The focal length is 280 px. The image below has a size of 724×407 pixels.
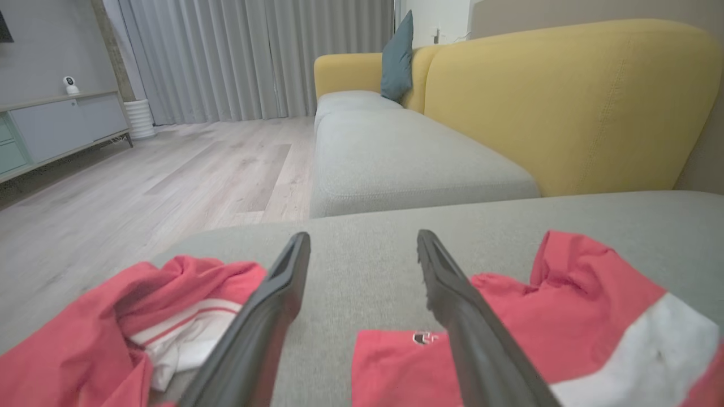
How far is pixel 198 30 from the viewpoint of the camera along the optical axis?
299.9 centimetres

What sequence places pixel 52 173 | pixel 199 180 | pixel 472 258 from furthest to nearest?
pixel 52 173
pixel 199 180
pixel 472 258

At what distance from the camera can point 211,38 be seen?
305.3cm

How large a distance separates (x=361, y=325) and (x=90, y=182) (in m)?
2.275

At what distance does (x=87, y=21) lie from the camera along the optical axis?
232.1 centimetres

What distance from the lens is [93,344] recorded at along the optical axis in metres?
0.184

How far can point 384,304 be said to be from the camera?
274 mm

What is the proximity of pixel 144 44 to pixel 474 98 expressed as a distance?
3783 mm

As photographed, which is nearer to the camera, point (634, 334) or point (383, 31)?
point (634, 334)

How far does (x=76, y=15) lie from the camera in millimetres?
2208

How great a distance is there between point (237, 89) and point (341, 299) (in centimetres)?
375.7

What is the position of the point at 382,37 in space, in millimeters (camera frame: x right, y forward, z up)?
(243, 3300, 2161)

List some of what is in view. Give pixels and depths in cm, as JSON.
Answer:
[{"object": "small logo", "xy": [421, 337], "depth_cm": 19.3}]

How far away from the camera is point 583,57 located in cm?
58.1

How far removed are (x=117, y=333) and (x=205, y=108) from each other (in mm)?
3891

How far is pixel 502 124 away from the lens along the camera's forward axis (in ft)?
2.824

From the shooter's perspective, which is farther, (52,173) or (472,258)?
(52,173)

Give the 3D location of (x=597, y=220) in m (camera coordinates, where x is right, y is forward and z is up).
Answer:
(0.345, 0.396, -0.006)
